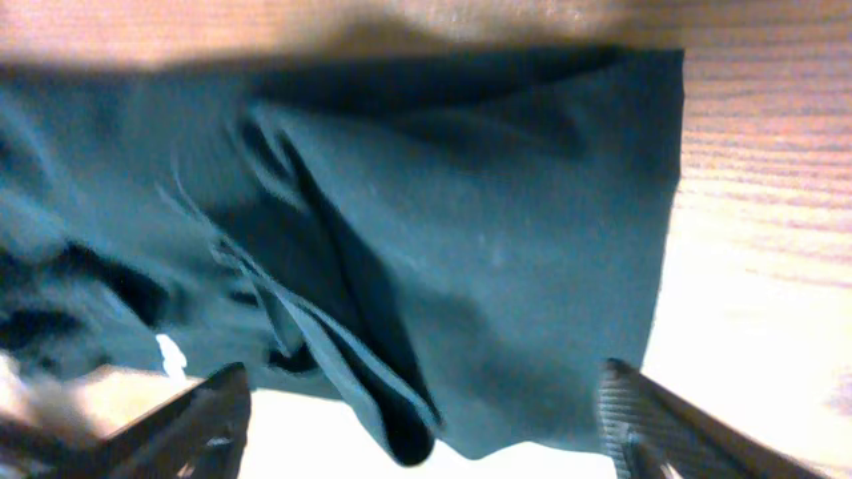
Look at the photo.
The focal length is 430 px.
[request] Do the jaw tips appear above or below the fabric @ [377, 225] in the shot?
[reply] Below.
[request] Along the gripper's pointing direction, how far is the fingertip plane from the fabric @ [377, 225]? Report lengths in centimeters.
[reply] 5.8 centimeters.
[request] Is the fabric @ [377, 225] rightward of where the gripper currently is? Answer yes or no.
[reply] No.
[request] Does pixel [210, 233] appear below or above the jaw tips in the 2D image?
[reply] Above.
